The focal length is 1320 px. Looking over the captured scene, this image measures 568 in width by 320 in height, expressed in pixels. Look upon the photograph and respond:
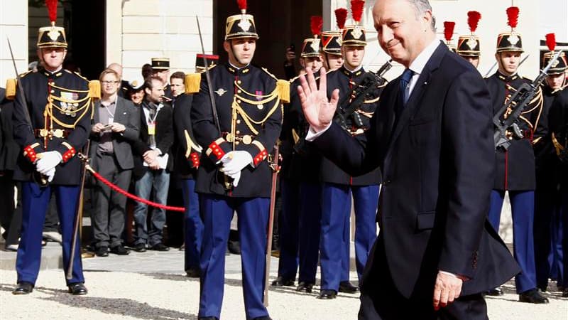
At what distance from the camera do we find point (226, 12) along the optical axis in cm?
2298

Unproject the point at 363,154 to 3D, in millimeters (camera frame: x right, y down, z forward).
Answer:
(342, -23, 5691)

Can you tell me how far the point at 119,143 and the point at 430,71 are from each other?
861 centimetres

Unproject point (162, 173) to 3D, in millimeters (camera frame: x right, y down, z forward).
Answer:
(-1299, 140, 14055)

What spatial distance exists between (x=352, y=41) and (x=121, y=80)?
4440 millimetres

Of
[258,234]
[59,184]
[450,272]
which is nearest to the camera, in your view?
[450,272]

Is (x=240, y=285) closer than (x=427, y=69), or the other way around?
(x=427, y=69)

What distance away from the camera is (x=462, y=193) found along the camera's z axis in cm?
503

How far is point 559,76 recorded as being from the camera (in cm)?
1145

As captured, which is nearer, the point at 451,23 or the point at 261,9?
the point at 451,23

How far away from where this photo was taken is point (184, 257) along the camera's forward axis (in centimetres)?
1189

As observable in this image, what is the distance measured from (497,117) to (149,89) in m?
4.86

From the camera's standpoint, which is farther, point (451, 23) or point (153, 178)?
point (153, 178)

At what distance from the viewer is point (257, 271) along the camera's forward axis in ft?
28.5

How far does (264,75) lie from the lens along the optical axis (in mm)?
9055

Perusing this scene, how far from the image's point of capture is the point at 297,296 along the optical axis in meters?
10.5

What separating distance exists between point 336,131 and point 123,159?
8.20 meters

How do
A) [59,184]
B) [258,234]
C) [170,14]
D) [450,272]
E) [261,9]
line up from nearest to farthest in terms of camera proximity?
[450,272]
[258,234]
[59,184]
[170,14]
[261,9]

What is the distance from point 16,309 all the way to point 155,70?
503 cm

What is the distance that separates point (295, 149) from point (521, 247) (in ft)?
6.47

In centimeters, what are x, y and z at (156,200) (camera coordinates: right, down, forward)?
(-135, 43, 1400)

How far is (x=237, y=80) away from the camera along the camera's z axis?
894 centimetres

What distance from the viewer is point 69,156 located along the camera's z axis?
33.6 feet
